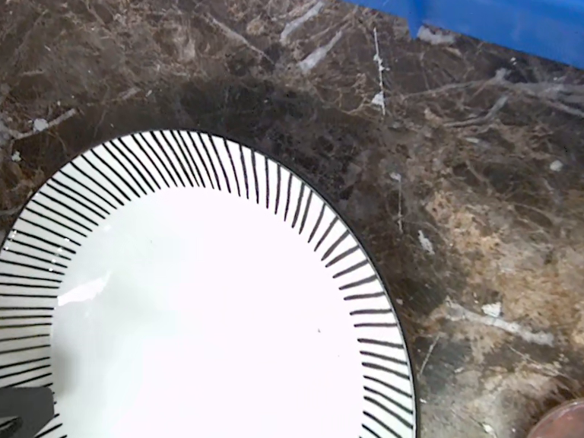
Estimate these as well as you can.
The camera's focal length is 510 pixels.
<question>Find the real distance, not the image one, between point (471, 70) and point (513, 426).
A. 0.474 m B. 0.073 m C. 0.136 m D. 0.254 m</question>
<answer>C</answer>
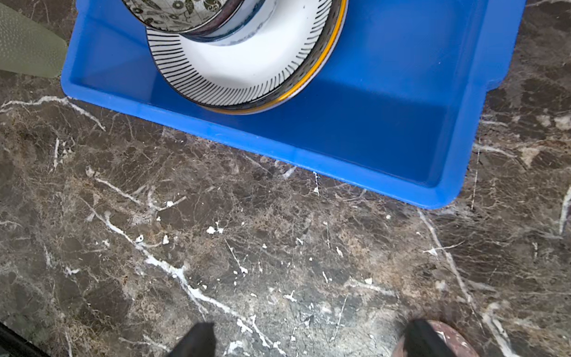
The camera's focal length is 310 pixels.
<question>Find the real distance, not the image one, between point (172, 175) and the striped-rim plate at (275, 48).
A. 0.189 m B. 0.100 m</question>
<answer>A</answer>
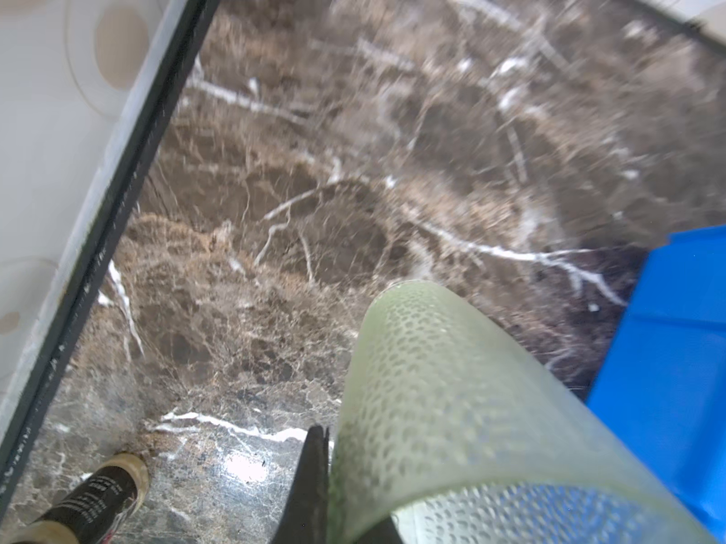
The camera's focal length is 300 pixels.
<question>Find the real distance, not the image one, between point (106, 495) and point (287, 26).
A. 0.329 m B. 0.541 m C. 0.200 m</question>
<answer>A</answer>
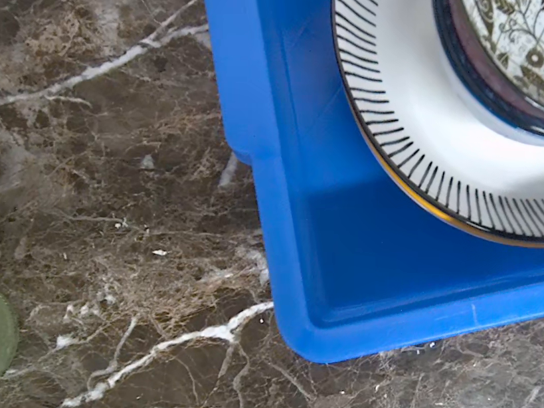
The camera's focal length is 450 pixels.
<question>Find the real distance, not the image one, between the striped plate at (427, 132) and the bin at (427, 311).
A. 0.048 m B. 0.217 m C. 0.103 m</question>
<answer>C</answer>
